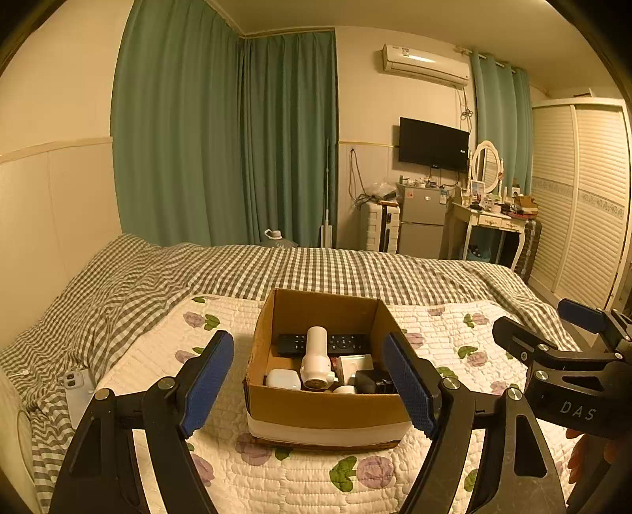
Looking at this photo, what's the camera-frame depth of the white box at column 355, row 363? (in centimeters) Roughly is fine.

It's 34 centimeters away.

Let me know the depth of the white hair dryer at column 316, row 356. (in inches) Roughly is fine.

13 inches from the camera.

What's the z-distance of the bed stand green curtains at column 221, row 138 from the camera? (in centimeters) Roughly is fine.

About 168 centimeters from the camera.

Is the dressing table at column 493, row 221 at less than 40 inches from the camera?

No.

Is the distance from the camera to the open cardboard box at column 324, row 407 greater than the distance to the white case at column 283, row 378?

No.

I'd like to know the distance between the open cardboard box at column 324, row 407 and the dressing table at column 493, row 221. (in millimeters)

I'd say 2216 millimeters.

